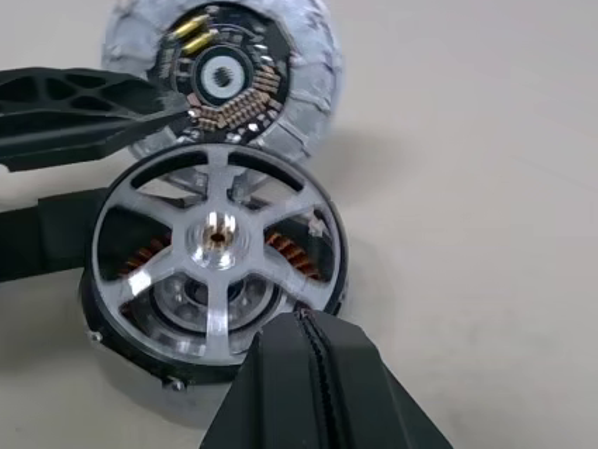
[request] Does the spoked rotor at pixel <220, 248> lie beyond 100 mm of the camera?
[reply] yes
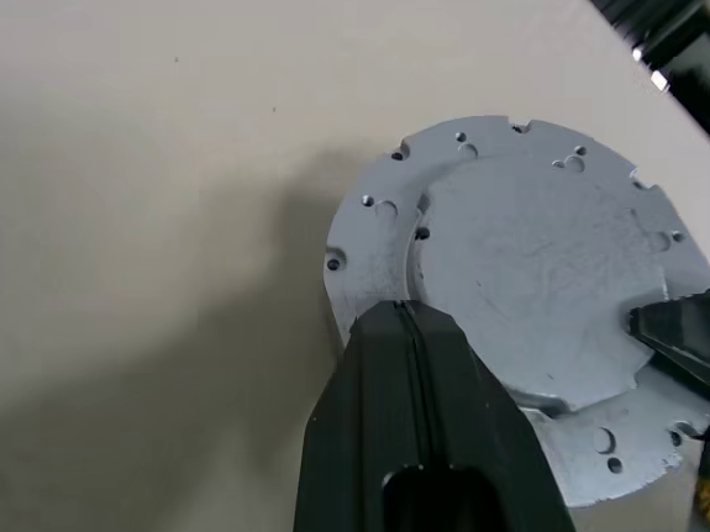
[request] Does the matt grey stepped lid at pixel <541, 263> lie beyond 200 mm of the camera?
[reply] no
